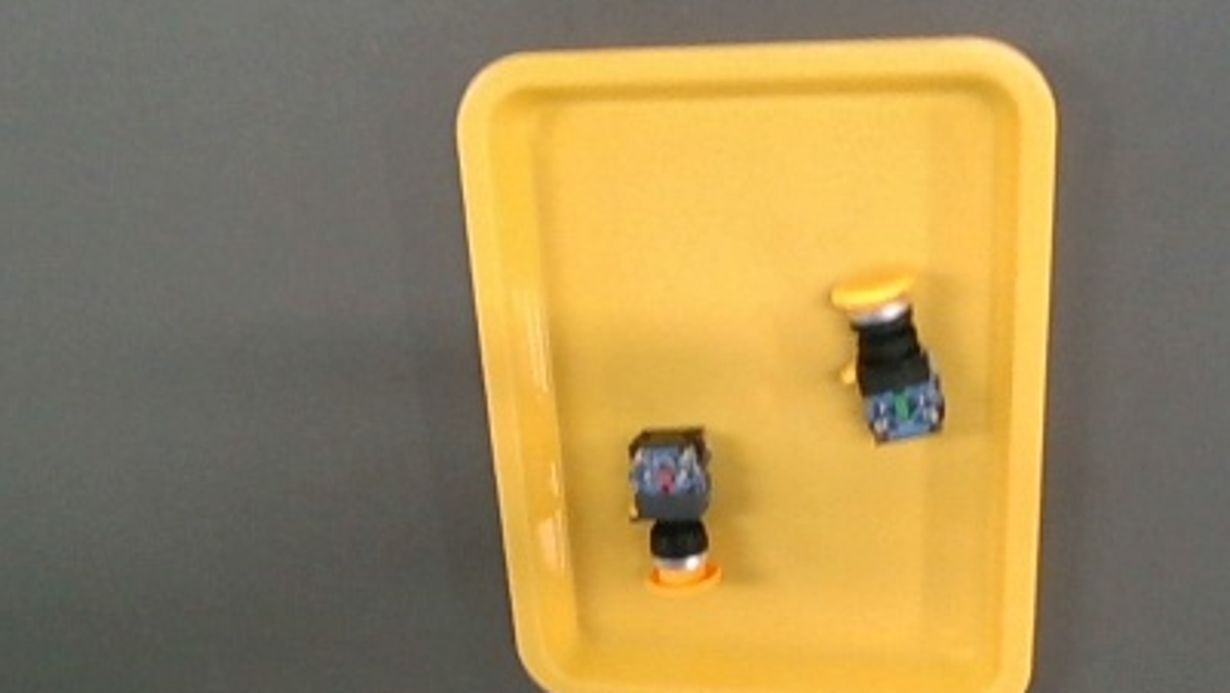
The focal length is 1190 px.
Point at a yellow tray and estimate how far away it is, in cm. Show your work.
Position in the image: (673, 203)
Opposite edges: (489, 383), (1044, 383)
Span in pixels = 1044 - 489 = 555 px
Real span ~ 26.2 cm
Depth = focal length * real span / span in pixels = 1190 * 26.2 / 555 = 56.2 cm
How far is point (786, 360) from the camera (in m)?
0.578
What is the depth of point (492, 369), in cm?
57.4
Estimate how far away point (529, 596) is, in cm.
61.7
